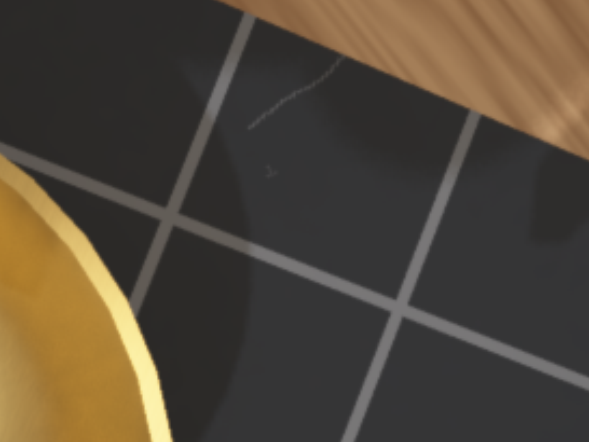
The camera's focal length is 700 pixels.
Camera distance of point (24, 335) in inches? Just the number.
5.9
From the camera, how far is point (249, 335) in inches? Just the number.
6.5
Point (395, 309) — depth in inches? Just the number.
6.7
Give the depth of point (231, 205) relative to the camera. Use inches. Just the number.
6.6
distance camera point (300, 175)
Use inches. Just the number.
6.7
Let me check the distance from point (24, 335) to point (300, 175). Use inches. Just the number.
2.9
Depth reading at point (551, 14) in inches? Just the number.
7.1
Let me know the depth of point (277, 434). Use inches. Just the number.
6.5
